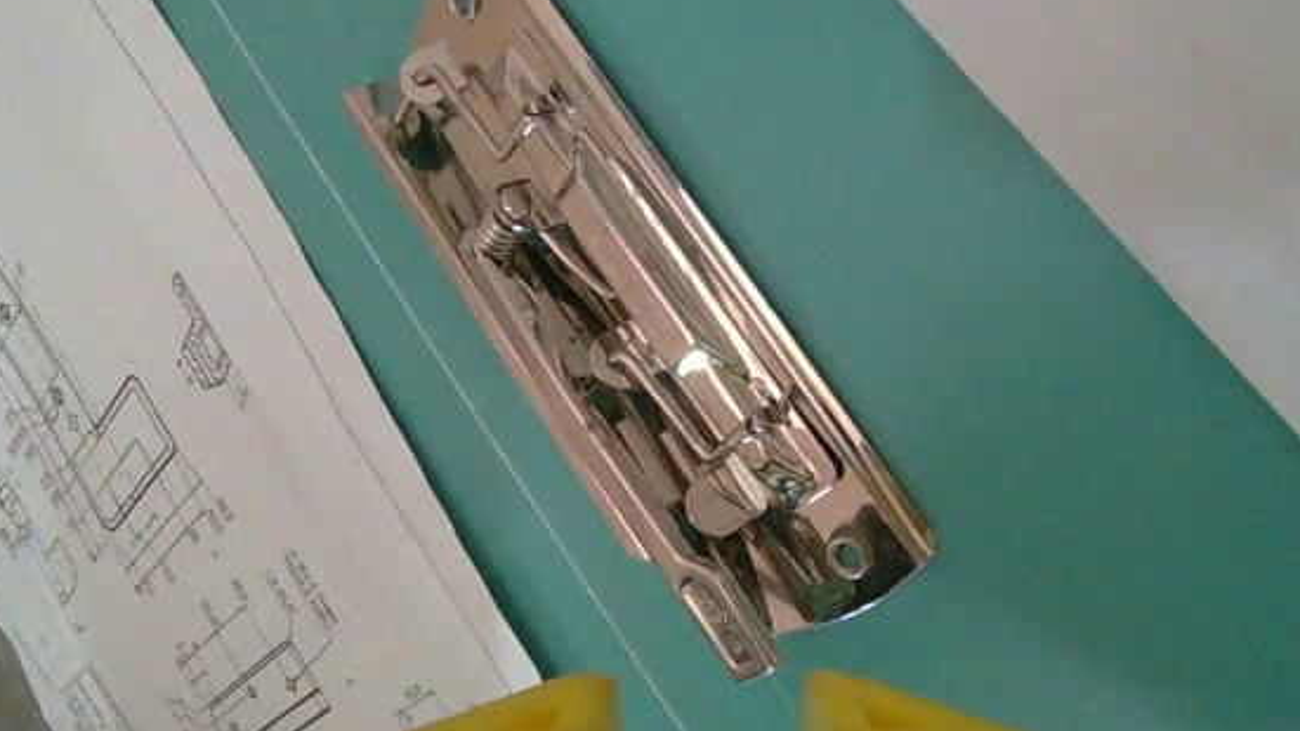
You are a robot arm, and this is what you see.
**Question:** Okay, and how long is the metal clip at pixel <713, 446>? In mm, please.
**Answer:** Along its longest axis, the metal clip at pixel <713, 446> measures 98 millimeters.

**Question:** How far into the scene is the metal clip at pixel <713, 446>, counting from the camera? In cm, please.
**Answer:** The depth of the metal clip at pixel <713, 446> is 11.7 centimeters.

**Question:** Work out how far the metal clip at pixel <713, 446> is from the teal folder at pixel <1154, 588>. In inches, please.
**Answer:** Measured point to point, the metal clip at pixel <713, 446> and the teal folder at pixel <1154, 588> are 2.1 inches apart.

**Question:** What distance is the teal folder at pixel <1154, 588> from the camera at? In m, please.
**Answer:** The depth of the teal folder at pixel <1154, 588> is 0.093 meters.

